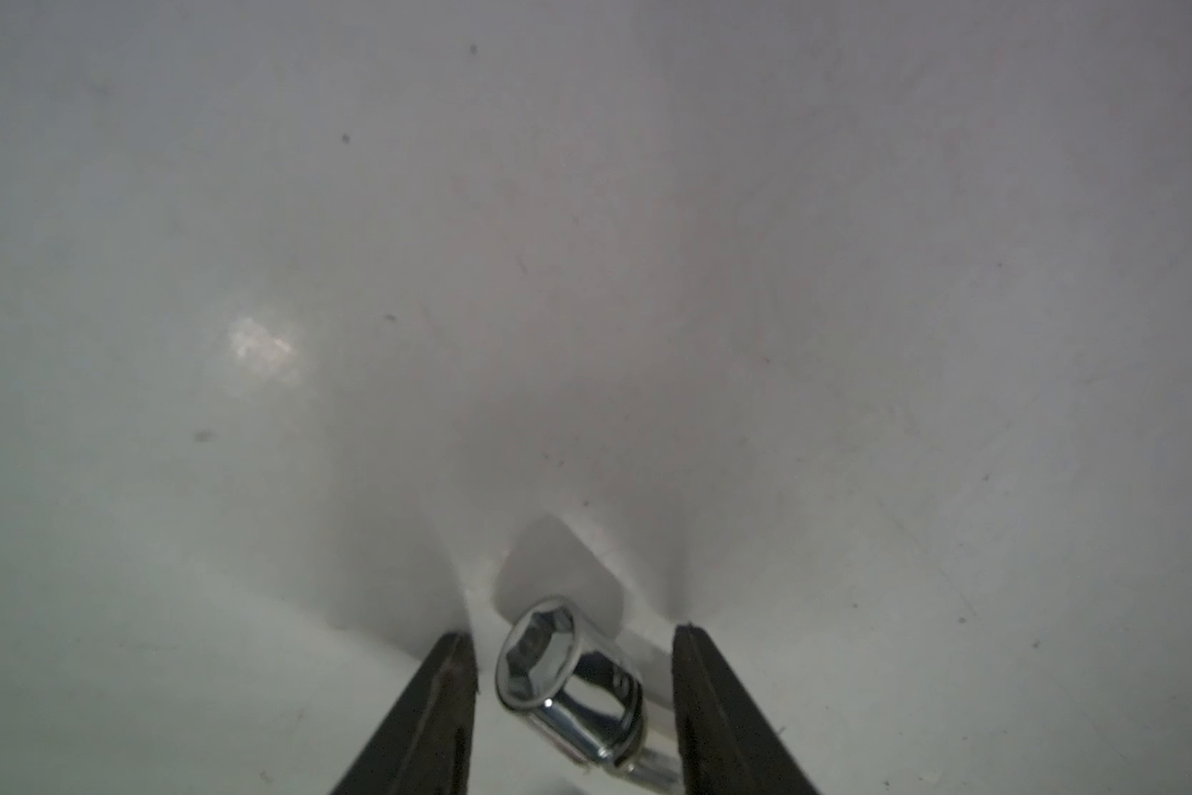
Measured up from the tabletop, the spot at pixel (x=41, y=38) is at 0 centimetres.
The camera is 7 centimetres above the tabletop.
